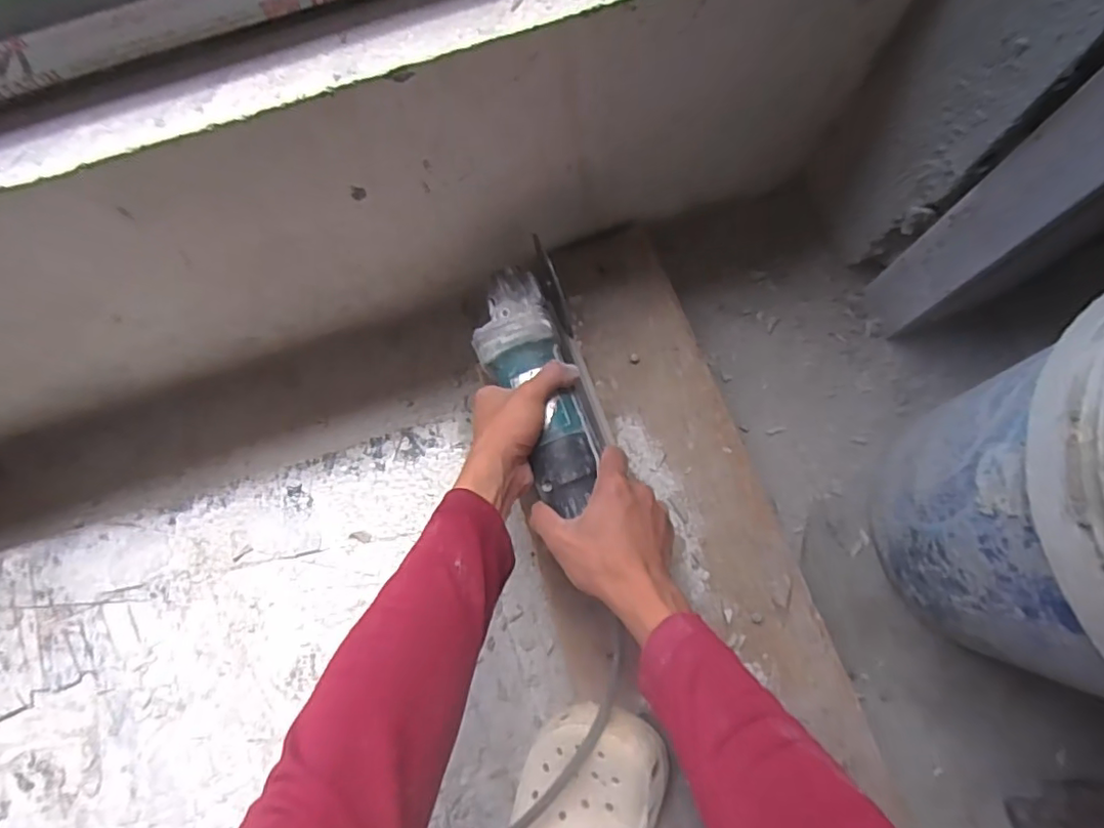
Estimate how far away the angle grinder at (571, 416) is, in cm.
53.3
